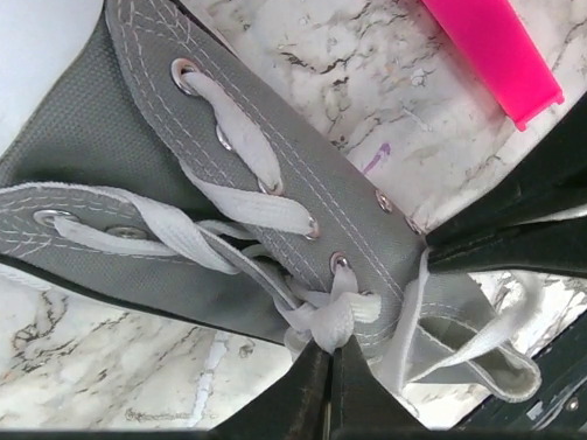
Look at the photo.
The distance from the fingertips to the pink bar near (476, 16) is 14.2 centimetres.
